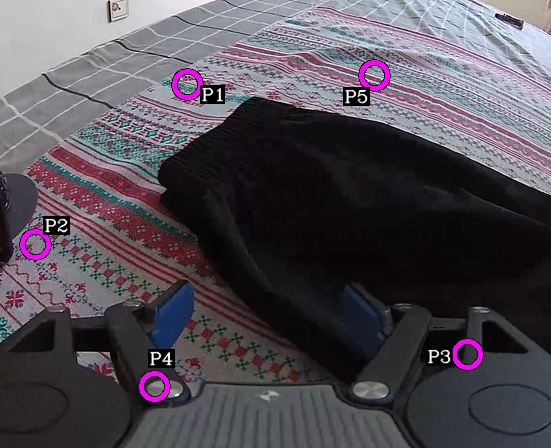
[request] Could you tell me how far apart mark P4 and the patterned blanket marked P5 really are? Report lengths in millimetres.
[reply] around 460 mm
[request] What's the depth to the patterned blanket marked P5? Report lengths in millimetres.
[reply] around 427 mm
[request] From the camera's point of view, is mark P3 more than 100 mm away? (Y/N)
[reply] N
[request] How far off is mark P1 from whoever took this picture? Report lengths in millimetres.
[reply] around 377 mm
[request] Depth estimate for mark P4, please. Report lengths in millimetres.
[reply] around 61 mm
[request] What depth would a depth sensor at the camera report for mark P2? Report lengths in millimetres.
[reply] around 211 mm
